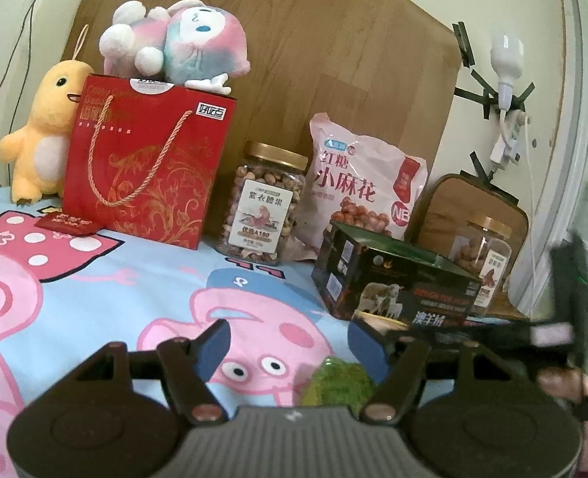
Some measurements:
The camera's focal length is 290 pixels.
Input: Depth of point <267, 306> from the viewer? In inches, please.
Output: 11.0 in
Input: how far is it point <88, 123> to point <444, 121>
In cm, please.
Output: 60.0 cm
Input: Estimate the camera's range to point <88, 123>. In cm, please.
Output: 27.5 cm
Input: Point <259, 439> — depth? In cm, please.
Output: 4.9 cm
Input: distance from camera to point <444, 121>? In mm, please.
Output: 495 mm
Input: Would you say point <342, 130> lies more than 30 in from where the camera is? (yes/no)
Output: no
